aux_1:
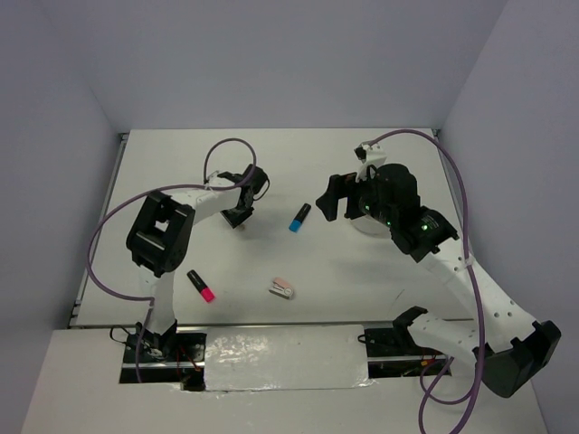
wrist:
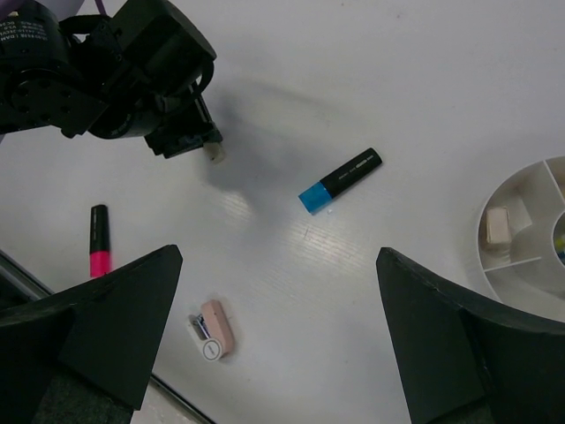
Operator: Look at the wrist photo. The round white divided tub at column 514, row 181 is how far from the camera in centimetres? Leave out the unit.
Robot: 28.2
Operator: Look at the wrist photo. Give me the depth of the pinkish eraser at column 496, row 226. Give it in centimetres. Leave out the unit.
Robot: 28.4
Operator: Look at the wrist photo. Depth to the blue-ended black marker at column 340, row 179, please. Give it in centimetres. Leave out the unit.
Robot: 40.4
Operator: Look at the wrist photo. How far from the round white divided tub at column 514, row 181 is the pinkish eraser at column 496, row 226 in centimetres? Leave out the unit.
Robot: 4.0
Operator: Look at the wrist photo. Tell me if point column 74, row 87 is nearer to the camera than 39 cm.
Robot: yes
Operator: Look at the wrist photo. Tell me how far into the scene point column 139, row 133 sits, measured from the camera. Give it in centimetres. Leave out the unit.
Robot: 31.1
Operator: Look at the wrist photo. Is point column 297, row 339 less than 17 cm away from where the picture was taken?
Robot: no
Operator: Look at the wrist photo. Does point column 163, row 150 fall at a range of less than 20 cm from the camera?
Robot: no
